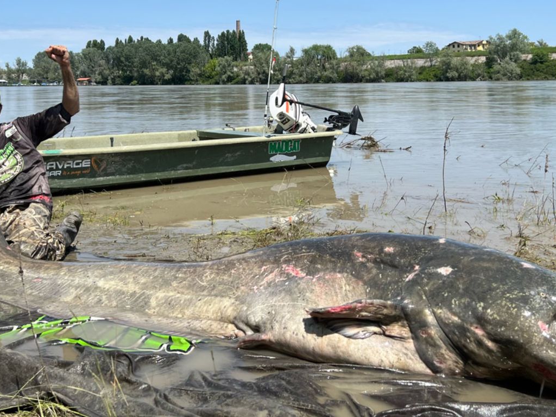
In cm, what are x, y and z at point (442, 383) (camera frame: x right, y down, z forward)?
(77, 82, 318)

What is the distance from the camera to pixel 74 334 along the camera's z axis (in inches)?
158

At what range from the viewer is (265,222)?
25.4 feet

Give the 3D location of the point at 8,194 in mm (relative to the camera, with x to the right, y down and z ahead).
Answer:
(-2243, -120, 5706)

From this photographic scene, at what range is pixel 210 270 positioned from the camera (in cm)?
419

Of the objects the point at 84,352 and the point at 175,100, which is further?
the point at 175,100

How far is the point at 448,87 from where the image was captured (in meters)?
53.9

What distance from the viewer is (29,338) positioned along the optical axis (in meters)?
3.89

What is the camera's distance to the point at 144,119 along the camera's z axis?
2361 cm

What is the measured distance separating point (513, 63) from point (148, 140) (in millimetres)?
66804

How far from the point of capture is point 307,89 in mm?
54433

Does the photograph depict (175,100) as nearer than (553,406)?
No

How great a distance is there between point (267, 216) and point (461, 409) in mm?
5349

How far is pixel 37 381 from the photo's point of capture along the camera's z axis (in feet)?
10.4

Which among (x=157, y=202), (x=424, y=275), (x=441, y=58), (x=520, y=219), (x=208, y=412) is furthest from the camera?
(x=441, y=58)

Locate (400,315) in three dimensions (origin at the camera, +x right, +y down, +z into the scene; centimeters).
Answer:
(60, 52, 333)

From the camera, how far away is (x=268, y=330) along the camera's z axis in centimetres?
370

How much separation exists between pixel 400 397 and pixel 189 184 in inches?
307

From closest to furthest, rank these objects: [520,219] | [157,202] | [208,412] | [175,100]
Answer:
1. [208,412]
2. [520,219]
3. [157,202]
4. [175,100]

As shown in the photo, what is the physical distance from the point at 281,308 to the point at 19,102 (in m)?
36.9

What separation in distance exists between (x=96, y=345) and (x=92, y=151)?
589 centimetres

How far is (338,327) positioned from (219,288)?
2.95ft

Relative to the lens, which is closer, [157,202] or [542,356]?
[542,356]
